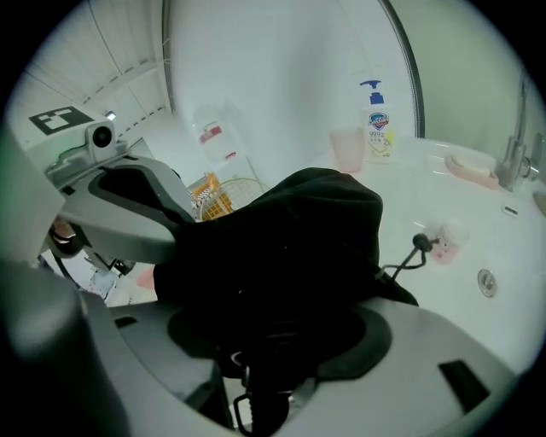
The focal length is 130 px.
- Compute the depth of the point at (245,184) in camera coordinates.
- Estimated at 109.3 cm.
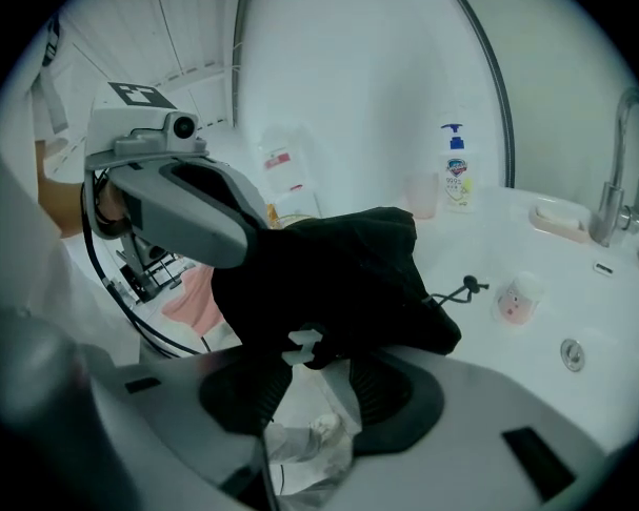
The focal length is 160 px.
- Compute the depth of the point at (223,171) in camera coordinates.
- Estimated at 10.2 cm.
